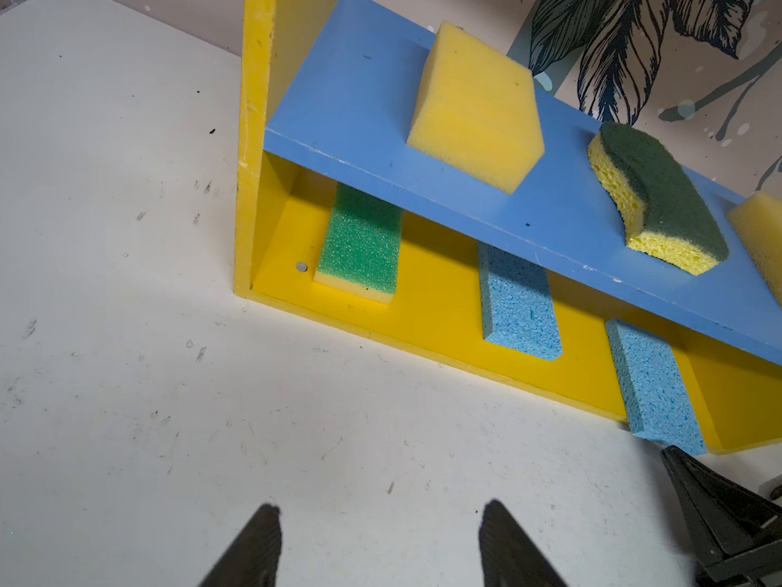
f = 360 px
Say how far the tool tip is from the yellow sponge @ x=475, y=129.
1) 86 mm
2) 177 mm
2
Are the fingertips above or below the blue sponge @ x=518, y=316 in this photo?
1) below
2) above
1
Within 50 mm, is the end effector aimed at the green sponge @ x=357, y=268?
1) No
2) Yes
2
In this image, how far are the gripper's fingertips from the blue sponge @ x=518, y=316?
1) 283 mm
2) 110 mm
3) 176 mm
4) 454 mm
1
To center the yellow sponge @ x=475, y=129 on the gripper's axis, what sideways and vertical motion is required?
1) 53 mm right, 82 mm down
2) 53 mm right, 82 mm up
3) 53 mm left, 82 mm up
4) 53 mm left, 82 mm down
2
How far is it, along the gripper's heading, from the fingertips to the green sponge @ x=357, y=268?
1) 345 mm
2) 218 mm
2
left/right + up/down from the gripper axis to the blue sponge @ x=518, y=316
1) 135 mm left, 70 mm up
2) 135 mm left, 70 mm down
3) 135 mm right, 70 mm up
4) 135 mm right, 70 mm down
4
